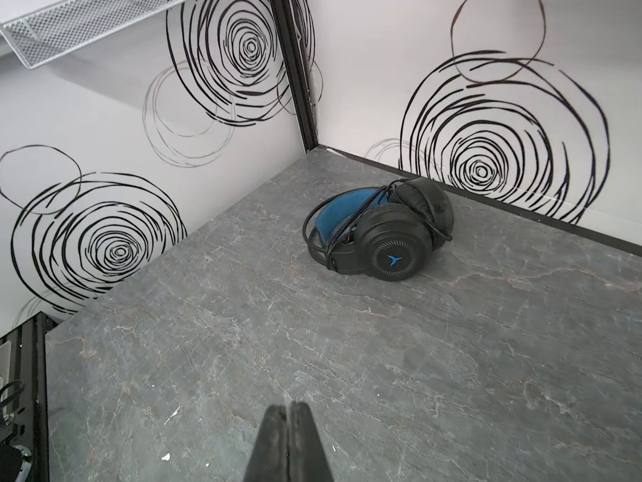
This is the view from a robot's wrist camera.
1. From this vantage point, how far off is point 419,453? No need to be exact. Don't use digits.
thirty centimetres
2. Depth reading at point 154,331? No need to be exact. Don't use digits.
forty-six centimetres
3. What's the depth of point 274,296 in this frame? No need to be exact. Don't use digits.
forty-seven centimetres
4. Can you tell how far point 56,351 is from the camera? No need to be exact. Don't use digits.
forty-seven centimetres
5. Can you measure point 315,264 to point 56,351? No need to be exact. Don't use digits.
forty-eight centimetres
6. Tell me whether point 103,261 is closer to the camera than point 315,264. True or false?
false
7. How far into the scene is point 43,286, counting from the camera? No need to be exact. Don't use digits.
fifty-three centimetres
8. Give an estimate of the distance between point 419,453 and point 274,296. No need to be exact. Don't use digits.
twenty-six centimetres
